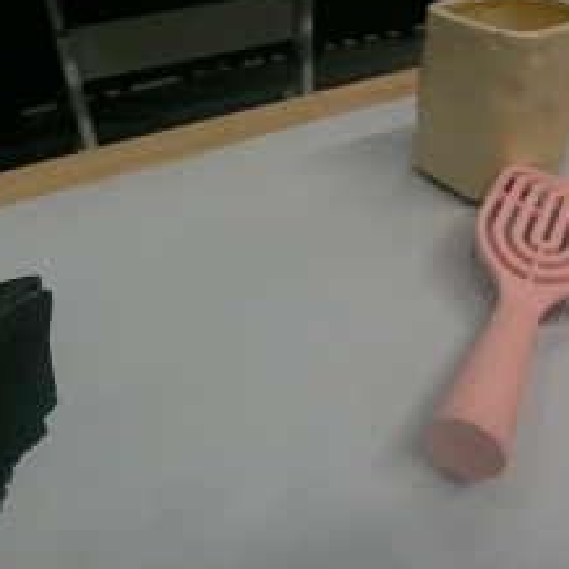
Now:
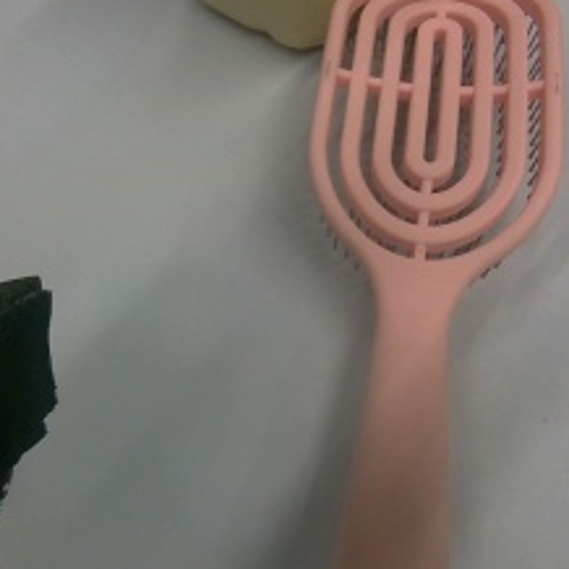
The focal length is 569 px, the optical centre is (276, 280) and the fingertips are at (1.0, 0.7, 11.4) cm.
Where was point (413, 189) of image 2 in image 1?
[533, 250]
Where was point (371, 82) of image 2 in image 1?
[518, 203]
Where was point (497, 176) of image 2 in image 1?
out of view
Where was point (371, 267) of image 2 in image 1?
[500, 280]
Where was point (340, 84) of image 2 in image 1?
[500, 198]
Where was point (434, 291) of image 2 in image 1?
[534, 297]
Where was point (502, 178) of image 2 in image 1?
out of view
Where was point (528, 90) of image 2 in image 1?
out of view
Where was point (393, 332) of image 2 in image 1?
[506, 306]
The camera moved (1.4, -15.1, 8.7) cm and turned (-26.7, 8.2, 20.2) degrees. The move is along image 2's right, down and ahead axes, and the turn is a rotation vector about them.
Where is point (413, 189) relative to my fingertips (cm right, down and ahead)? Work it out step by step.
Match in image 1: (533, 250)
Lens distortion: small
Corrected for the turn = (533, 250) rotated by (26.7, -8.2, -20.2) degrees = (398, -120)
Parallax in y = -120 - 189 = -309 px
Pixels from centre = -120 - 280 = -400 px
Depth = (focal length · move down - pixels from centre · move ahead) / parallax = (569 · (-15.1) - (-400) · 8.7) / (-309) = (-8591.9 - (-3480)) / (-309) = -5111.9 / (-309) = 16.5 cm
Right of the camera = (x - centre x) · depth / focal length = (413 - 276) · 16.5 / 569 = 4.0 cm
Down from the camera = (y - centre y) · depth / focal length = (189 - 280) · 16.5 / 569 = -2.6 cm
Offset = (right, down, depth) - fingertips = (4.0, -2.6, 16.5) - (1.0, 0.7, 11.4) = (3.0, -3.3, 5.1) cm
Between the fingers? no
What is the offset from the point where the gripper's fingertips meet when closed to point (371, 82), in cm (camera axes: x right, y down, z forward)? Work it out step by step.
Match in image 1: (518, 203)
Lens distortion: small
Corrected for the turn = (518, 203) rotated by (26.7, -8.2, -20.2) degrees = (371, -179)
Parallax in y = -179 - 82 = -261 px
Pixels from centre = -179 - 280 = -459 px
Depth = (focal length · move down - pixels from centre · move ahead) / parallax = (569 · (-15.1) - (-459) · 8.7) / (-261) = (-8591.9 - (-3993.3)) / (-261) = -4598.6 / (-261) = 17.6 cm
Right of the camera = (x - centre x) · depth / focal length = (371 - 276) · 17.6 / 569 = 2.9 cm
Down from the camera = (y - centre y) · depth / focal length = (82 - 280) · 17.6 / 569 = -6.1 cm
Offset = (right, down, depth) - fingertips = (2.9, -6.1, 17.6) - (1.0, 0.7, 11.4) = (1.9, -6.8, 6.2) cm
Between the fingers? no
